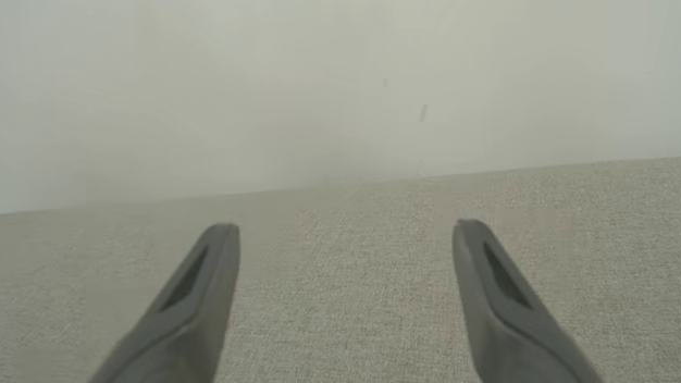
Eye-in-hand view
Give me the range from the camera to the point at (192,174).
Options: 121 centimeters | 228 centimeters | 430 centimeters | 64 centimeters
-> 64 centimeters
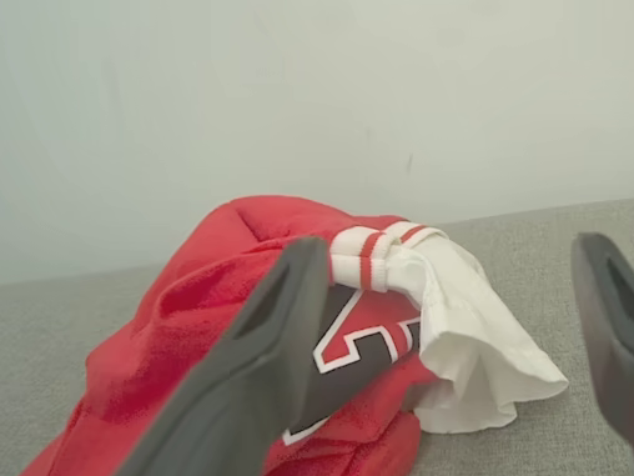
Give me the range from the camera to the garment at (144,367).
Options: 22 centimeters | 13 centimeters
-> 22 centimeters
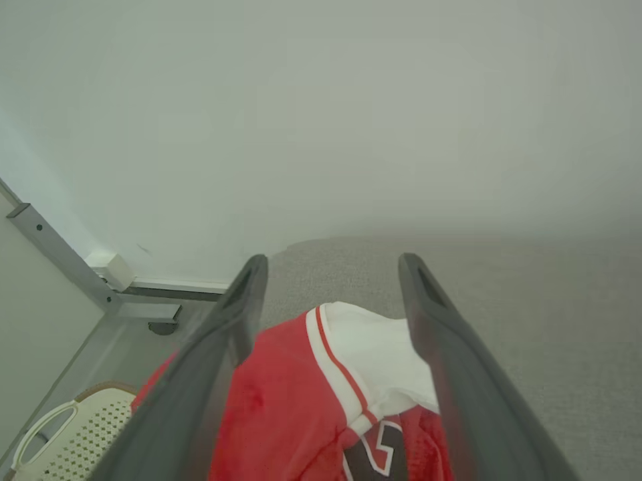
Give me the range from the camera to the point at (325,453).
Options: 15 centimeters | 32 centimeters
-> 15 centimeters
